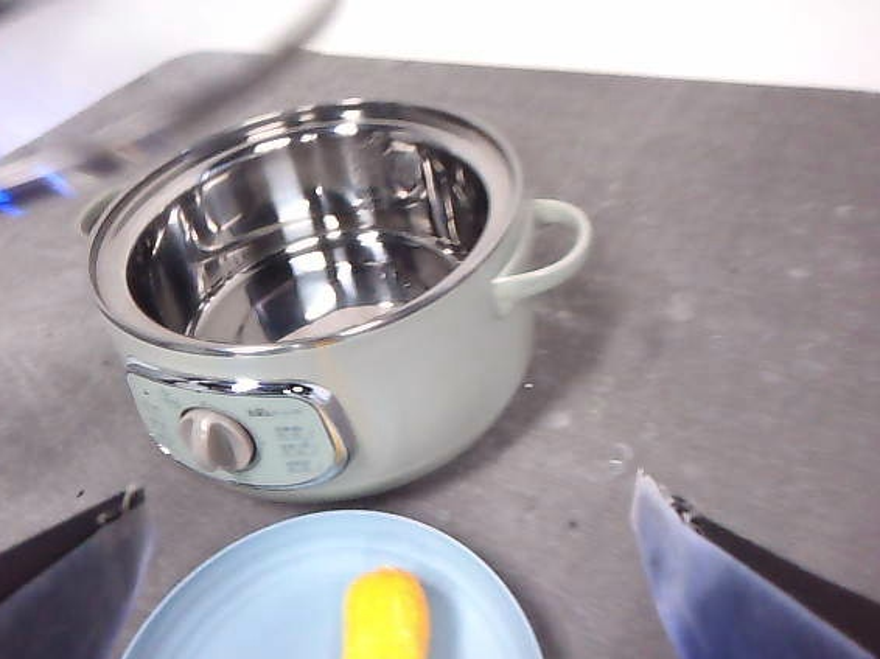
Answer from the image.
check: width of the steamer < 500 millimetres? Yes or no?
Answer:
yes
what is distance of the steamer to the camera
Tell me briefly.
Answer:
Roughly 338 millimetres from the viewpoint.
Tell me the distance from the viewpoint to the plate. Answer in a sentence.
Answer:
The camera is 347 millimetres from the plate.
